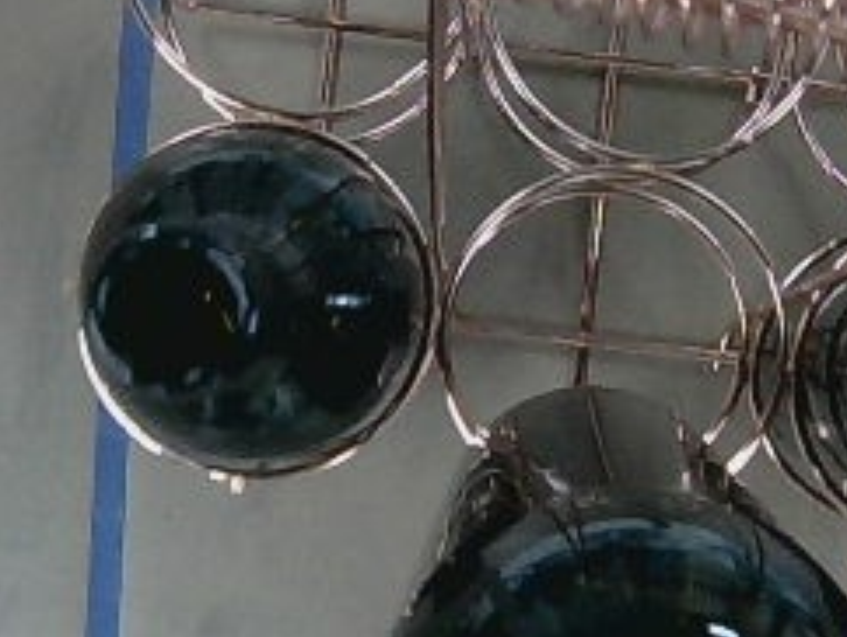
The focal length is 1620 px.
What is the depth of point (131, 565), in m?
0.50
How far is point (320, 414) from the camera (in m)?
0.34
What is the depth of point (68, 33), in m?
0.49
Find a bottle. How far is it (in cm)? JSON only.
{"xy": [253, 274], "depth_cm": 26.9}
